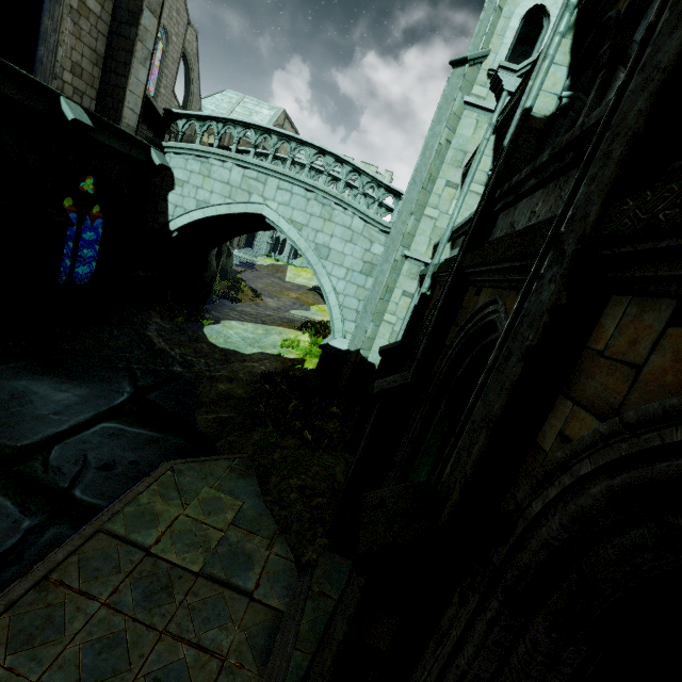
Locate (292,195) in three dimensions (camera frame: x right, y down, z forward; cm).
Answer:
(-167, -500, 1172)

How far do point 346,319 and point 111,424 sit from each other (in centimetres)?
752

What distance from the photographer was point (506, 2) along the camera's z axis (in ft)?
32.1

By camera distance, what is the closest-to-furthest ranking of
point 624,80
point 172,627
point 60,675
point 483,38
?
1. point 624,80
2. point 60,675
3. point 172,627
4. point 483,38

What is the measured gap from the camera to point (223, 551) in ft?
17.1

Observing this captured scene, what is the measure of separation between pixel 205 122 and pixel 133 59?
9.77ft

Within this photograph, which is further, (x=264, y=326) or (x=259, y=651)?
(x=264, y=326)

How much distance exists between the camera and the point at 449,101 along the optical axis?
10086 mm

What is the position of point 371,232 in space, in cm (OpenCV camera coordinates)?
(103, -367, 1159)

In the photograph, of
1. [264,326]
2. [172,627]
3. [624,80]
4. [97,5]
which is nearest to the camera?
[624,80]

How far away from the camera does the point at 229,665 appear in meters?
3.94

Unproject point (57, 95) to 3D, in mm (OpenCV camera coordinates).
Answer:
(-6734, -5824, 8086)

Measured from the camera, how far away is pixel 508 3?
9773 millimetres

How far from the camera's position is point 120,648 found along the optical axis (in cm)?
377

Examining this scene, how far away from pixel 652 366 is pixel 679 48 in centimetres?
147

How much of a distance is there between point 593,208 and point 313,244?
10.7 metres

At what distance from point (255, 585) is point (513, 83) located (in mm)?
10314

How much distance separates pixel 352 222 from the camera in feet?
38.1

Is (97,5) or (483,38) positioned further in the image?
(97,5)

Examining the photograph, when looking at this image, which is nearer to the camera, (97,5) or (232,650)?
(232,650)

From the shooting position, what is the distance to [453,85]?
33.0 ft

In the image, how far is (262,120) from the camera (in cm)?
4691

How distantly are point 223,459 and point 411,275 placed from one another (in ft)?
26.1
